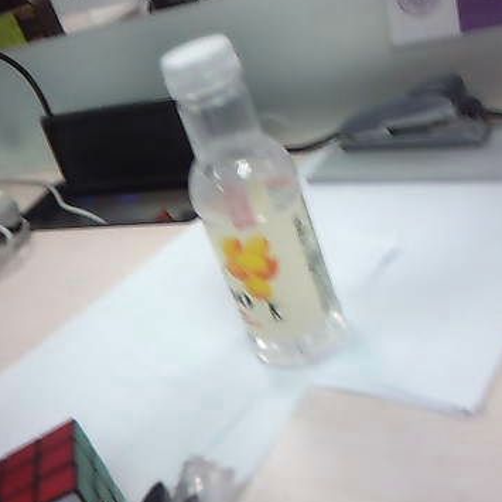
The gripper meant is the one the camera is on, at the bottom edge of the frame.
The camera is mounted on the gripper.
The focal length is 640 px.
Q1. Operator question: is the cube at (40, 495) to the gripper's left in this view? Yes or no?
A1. Yes.

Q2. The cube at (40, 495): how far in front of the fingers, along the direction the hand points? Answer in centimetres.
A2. 11.4

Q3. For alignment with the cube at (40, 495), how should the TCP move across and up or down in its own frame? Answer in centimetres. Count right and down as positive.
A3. -7.5, 15.6

